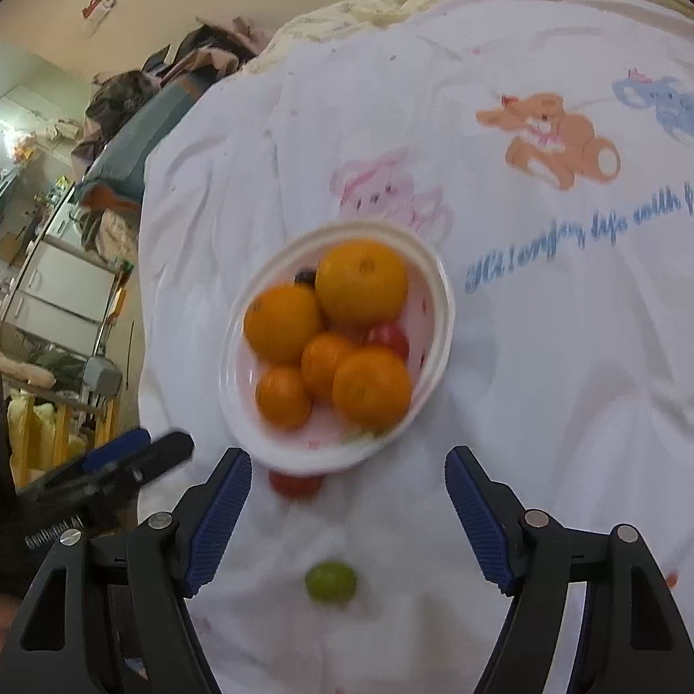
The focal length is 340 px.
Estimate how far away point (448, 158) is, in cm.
24.0
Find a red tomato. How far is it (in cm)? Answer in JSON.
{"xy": [390, 335], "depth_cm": 20.6}
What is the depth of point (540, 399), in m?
0.157
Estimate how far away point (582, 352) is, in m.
0.150
